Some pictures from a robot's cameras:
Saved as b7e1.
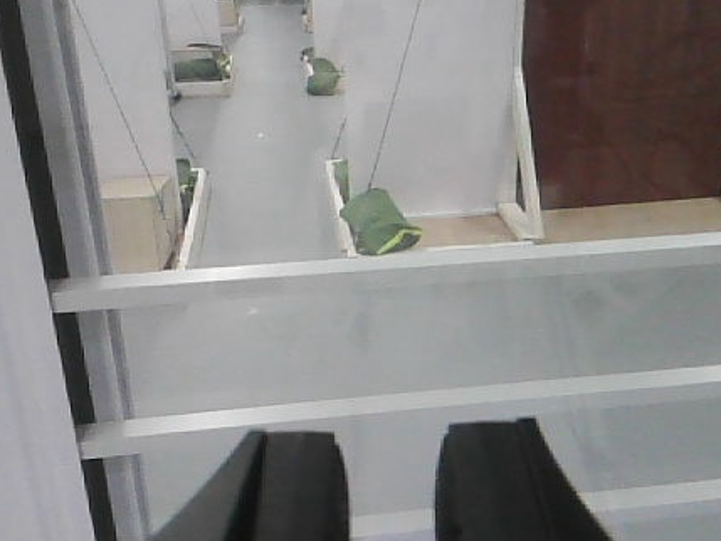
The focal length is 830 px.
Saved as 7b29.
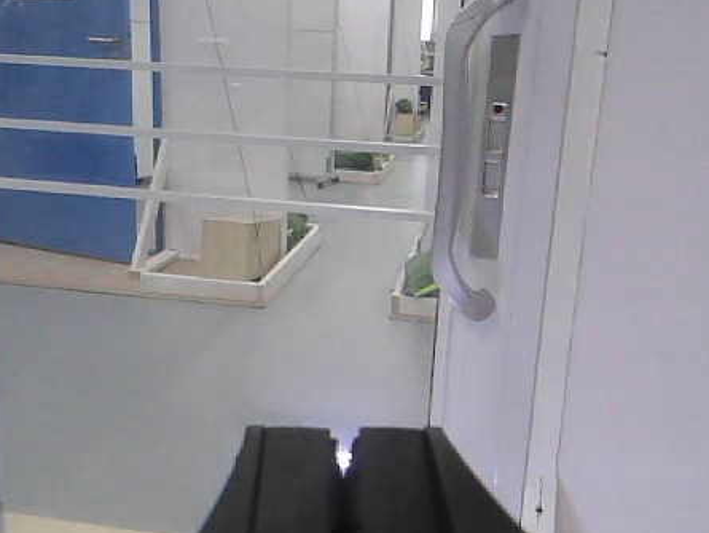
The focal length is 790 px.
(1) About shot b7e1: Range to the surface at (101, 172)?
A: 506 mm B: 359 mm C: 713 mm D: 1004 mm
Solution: B
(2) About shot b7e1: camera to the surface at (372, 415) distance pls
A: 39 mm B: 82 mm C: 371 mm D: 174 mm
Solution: C
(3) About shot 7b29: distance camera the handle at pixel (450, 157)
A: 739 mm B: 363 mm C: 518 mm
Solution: A
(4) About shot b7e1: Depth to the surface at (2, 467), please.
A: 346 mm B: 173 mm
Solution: A
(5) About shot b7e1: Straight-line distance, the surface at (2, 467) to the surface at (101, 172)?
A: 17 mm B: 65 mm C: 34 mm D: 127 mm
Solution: D
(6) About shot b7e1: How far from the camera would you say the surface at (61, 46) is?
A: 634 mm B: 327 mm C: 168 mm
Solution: B
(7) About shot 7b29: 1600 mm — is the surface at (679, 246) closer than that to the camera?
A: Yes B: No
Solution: A
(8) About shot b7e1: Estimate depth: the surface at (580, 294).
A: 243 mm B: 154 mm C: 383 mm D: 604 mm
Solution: C
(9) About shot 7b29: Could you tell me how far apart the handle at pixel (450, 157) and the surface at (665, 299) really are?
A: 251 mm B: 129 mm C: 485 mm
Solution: A
